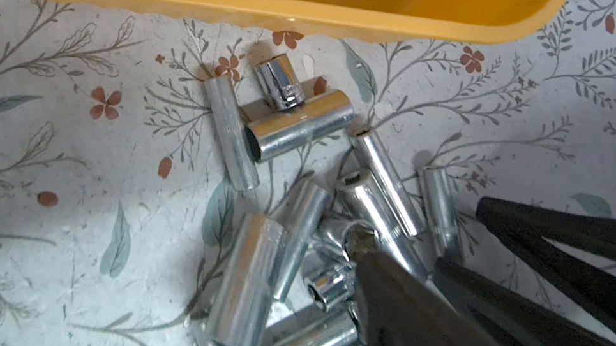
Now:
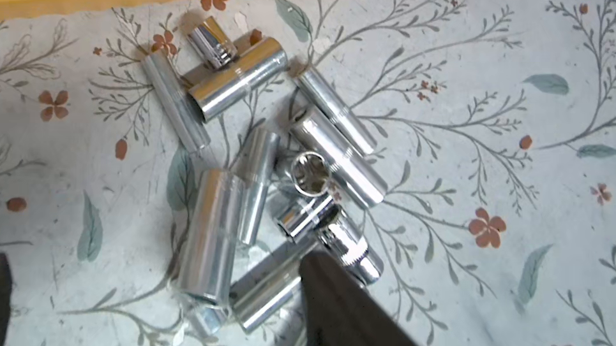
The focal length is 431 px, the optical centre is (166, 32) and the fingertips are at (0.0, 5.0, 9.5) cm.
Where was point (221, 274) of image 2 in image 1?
[252, 328]
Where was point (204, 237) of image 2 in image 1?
[241, 284]
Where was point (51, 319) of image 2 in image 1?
[60, 329]
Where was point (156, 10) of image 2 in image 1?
[226, 31]
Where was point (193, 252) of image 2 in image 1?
[228, 297]
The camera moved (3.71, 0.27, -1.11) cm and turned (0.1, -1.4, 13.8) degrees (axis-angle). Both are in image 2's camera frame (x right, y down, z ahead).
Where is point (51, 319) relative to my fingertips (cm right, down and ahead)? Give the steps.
In image 1: (60, 329)
Lens distortion: small
With the camera's turn undone = (60, 329) rotated by (-0.1, 1.4, -13.8) degrees = (144, 344)
Shift in x = 144 - 51 = 93 px
Pixels from centre = 144 - 166 = -22 px
Depth = (focal length * move right - pixels from centre * move ahead) / shift = (431 * 3.71 - (-22) * (-1.11)) / 93 = (1599.01 - 24.42) / 93 = 1574.59 / 93 = 16.9 cm
Right of the camera ≈ -4.5 cm
Down from the camera ≈ 10.6 cm
From the fingertips = (right, down, depth) - fingertips = (-4.5, 10.6, 16.9) - (0.0, 5.0, 9.5) = (-4.5, 5.6, 7.4) cm
Between the fingers? no
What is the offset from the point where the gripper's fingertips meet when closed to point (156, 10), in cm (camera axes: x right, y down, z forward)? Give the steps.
In image 1: (226, 31)
Lens distortion: small
With the camera's turn undone = (226, 31) rotated by (-0.1, 1.4, -13.8) degrees = (235, 16)
Shift in x = 235 - 156 = 79 px
Pixels from centre = 235 - 166 = 69 px
Depth = (focal length * move right - pixels from centre * move ahead) / shift = (431 * 3.71 - 69 * (-1.11)) / 79 = (1599.01 - (-76.59)) / 79 = 1675.6 / 79 = 21.2 cm
Right of the camera = (x - centre x) * depth / focal length = (156 - 166) * 21.2 / 431 = -0.5 cm
Down from the camera = (y - centre y) * depth / focal length = (10 - 32) * 21.2 / 431 = -1.1 cm
From the fingertips = (right, down, depth) - fingertips = (-0.5, -1.1, 21.2) - (0.0, 5.0, 9.5) = (-0.5, -6.1, 11.7) cm
Between the fingers? no
